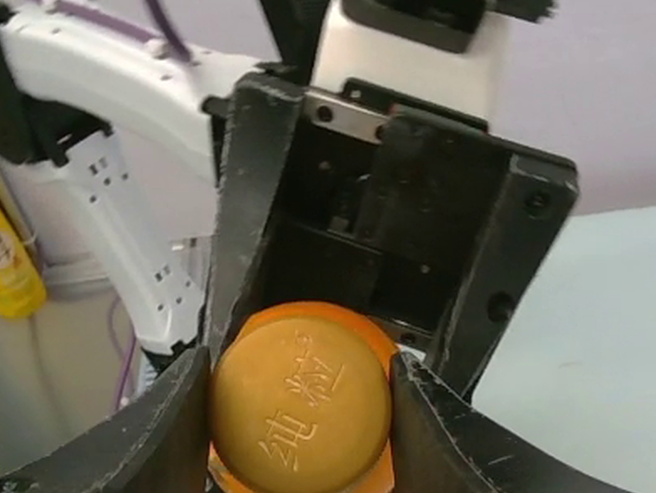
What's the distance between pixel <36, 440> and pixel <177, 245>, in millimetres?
335

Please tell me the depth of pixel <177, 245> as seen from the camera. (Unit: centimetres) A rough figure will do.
93

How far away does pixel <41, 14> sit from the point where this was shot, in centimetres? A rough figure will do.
42

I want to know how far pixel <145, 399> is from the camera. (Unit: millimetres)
106

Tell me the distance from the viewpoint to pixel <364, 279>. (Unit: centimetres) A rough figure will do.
23

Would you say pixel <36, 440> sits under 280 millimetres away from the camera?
no

